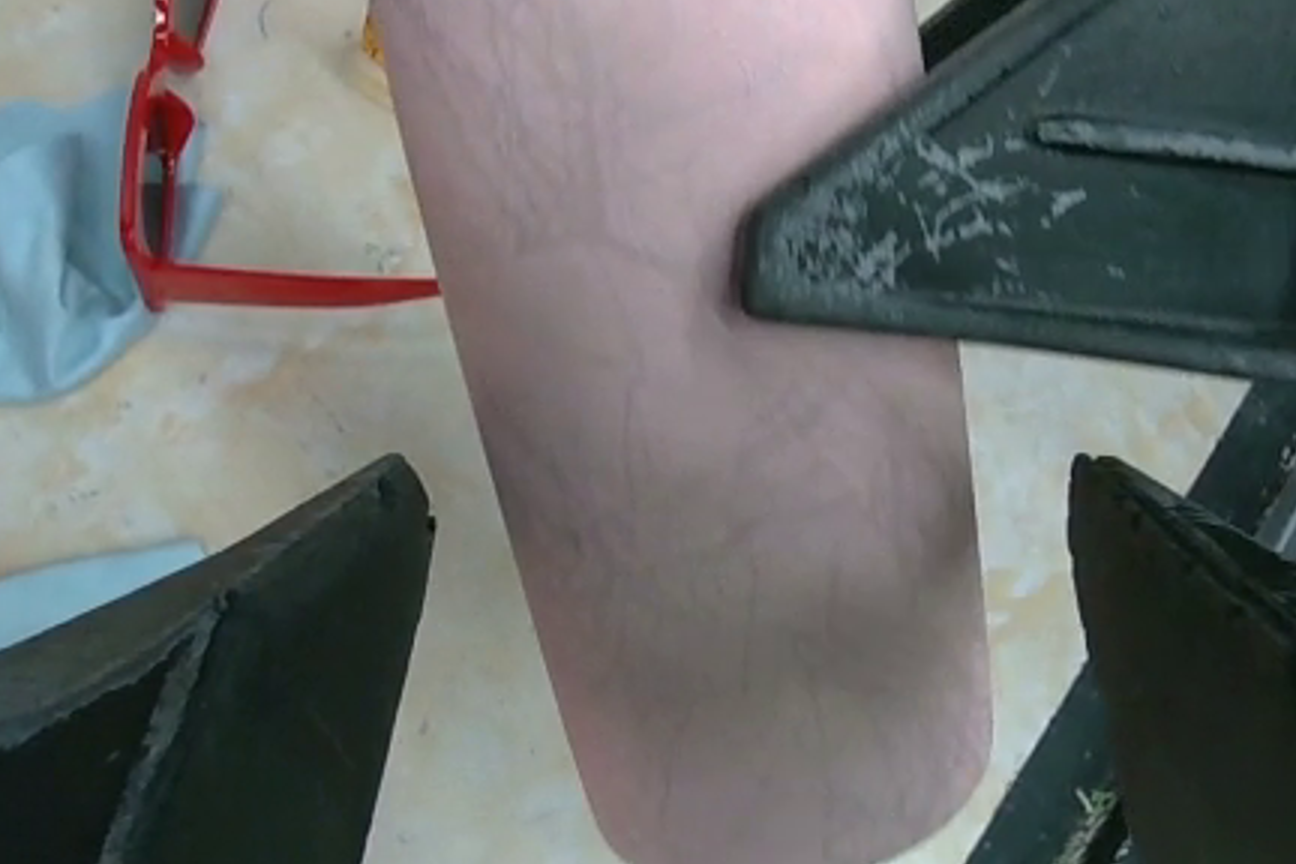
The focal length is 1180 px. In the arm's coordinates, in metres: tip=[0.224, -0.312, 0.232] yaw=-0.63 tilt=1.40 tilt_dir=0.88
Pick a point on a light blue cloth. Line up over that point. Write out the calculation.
Light blue cloth: pixel (16, 322)
Where the gripper would land: (748, 488)
Offset right in the picture ≈ -0.148 m
Offset up in the picture ≈ 0.105 m
Picture right, in the arm's axes = (cos(yaw), sin(yaw)) = (cos(-0.63), sin(-0.63)) = (0.808, -0.589)
Picture up, in the arm's axes = (-sin(yaw), cos(yaw)) = (0.589, 0.808)
Move = offset right * picture right + offset up * picture up = -0.148 * (0.808, -0.589) + 0.105 * (0.589, 0.808) = (-0.058, 0.172) m
Target = tip + move = (0.224, -0.312) + (-0.058, 0.172) = (0.166, -0.140) m
Distance to move = sqrt((-0.058)^2 + 0.172^2) = 0.182 m
Lined up to begin with (within 0.02 m)? 0.182 >= 0.02, so no
